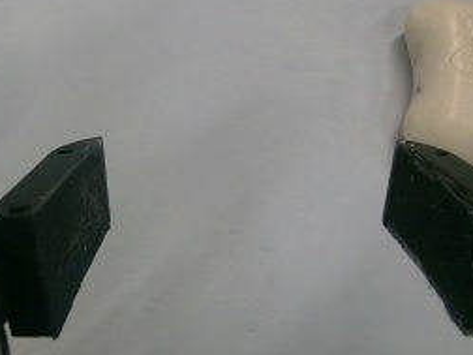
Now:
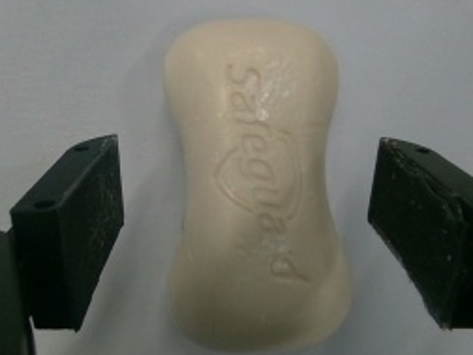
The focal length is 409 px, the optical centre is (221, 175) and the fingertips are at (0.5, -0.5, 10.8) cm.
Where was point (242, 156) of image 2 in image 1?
[465, 52]
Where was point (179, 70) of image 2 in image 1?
[423, 14]
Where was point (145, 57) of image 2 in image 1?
[382, 20]
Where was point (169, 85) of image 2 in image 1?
[416, 20]
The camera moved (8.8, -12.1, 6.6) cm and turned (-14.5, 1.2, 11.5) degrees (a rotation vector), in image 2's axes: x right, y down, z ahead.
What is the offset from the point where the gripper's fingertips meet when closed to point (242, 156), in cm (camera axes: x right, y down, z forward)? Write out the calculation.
In image 1: (465, 52)
Lens distortion: small
Without the rotation = (465, 52) rotated by (14.5, -1.2, -11.5) degrees = (442, -124)
Parallax in y = -124 - 156 = -280 px
Pixels from centre = -124 - 175 = -299 px
Depth = (focal length * move down - pixels from centre * move ahead) / parallax = (409 * (-12.1) - (-299) * 6.6) / (-280) = (-4948.9 - (-1973.4)) / (-280) = -2975.5 / (-280) = 10.6 cm
Right of the camera = (x - centre x) * depth / focal length = (242 - 221) * 10.6 / 409 = 0.5 cm
Down from the camera = (y - centre y) * depth / focal length = (156 - 175) * 10.6 / 409 = -0.5 cm
Offset = (right, down, depth) - fingertips = (0.5, -0.5, 10.6) - (0.5, -0.5, 10.8) = (0.0, 0.0, -0.2) cm
If I closed now, would that point be between the fingertips? yes
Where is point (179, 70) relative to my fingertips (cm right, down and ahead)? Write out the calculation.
In image 1: (423, 14)
Lens distortion: small
Without the rotation = (423, 14) rotated by (14.5, -1.2, -11.5) degrees = (392, -164)
Parallax in y = -164 - 70 = -234 px
Pixels from centre = -164 - 175 = -339 px
Depth = (focal length * move down - pixels from centre * move ahead) / parallax = (409 * (-12.1) - (-339) * 6.6) / (-234) = (-4948.9 - (-2237.4)) / (-234) = -2711.5 / (-234) = 11.6 cm
Right of the camera = (x - centre x) * depth / focal length = (179 - 221) * 11.6 / 409 = -1.2 cm
Down from the camera = (y - centre y) * depth / focal length = (70 - 175) * 11.6 / 409 = -3.0 cm
Offset = (right, down, depth) - fingertips = (-1.2, -3.0, 11.6) - (0.5, -0.5, 10.8) = (-1.7, -2.5, 0.8) cm
If I closed now, would that point be between the fingertips? no
